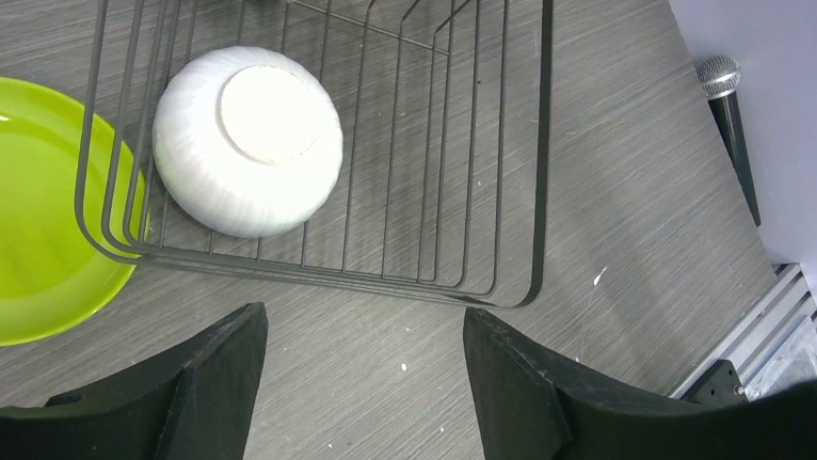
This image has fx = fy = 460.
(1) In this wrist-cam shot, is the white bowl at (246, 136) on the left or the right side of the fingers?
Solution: left
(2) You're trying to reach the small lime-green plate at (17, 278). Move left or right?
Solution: left
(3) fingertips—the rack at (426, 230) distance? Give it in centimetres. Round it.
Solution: 24 cm
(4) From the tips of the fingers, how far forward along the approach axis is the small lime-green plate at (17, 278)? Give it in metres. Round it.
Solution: 0.08 m
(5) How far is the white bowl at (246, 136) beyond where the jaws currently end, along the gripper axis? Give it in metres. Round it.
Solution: 0.12 m
